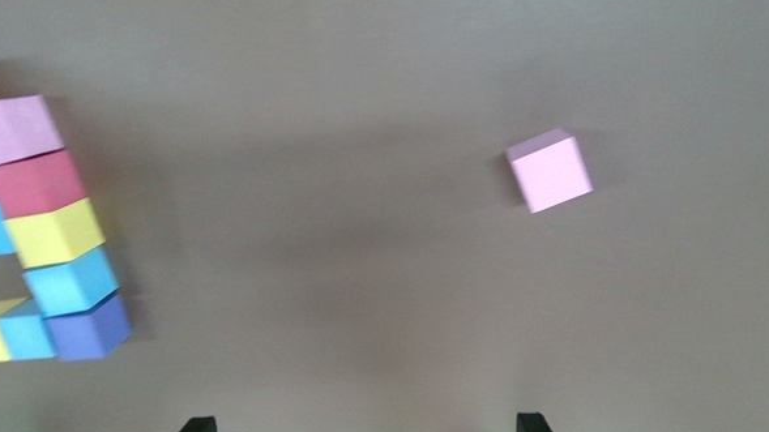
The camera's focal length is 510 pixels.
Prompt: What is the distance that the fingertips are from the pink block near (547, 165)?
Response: Close to 39.3cm.

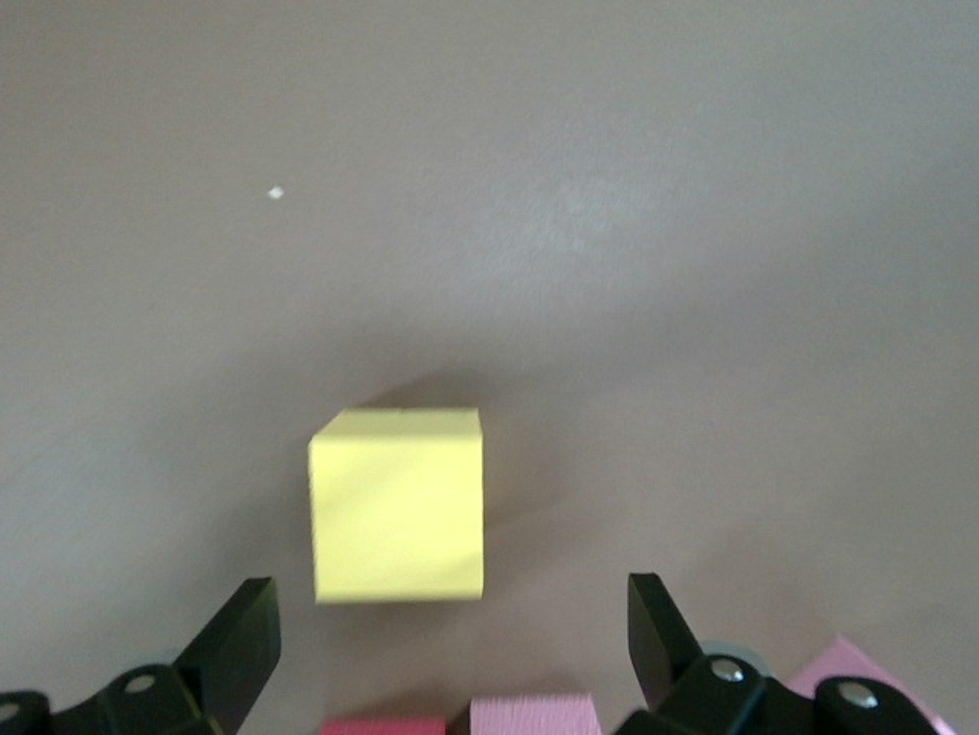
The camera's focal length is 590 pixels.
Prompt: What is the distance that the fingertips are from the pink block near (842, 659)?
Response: Close to 23.3cm.

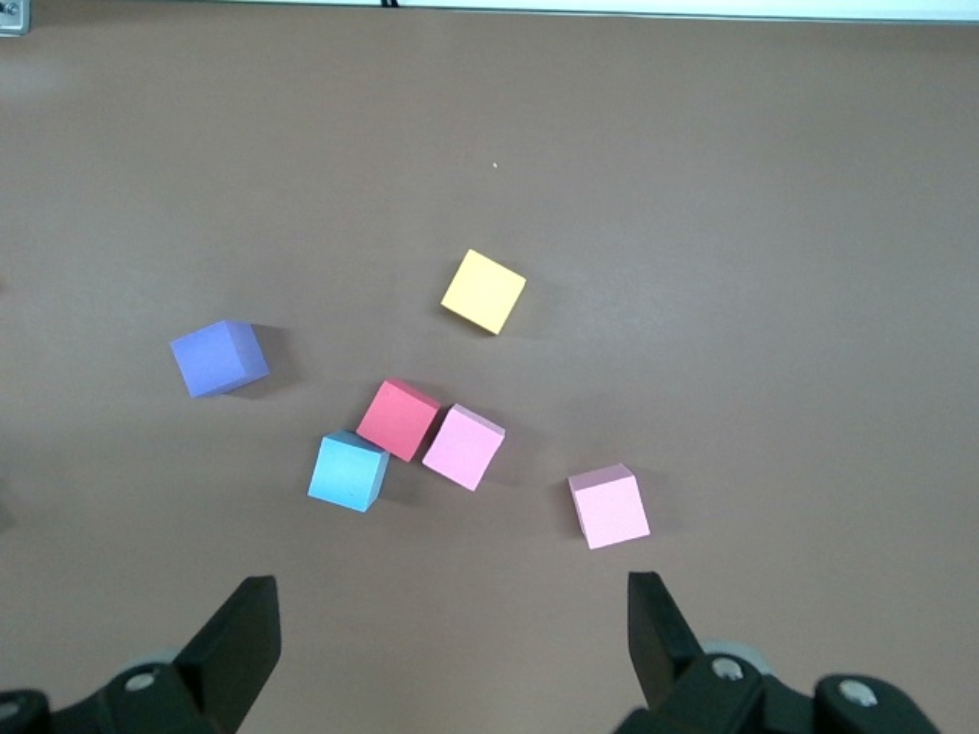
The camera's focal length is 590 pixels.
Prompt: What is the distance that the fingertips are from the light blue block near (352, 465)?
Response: Close to 43.7cm.

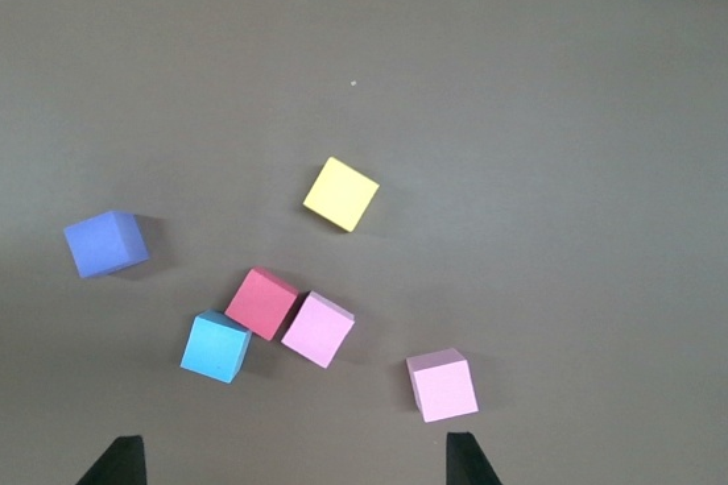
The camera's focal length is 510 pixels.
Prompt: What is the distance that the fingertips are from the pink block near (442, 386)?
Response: Close to 43.4cm.

